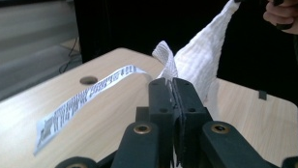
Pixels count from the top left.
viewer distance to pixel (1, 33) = 52.9 inches
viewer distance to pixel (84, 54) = 60.1 inches
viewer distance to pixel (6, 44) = 54.9 inches
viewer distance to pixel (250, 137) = 17.3 inches
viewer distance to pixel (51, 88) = 21.0 inches
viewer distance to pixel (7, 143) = 14.9 inches
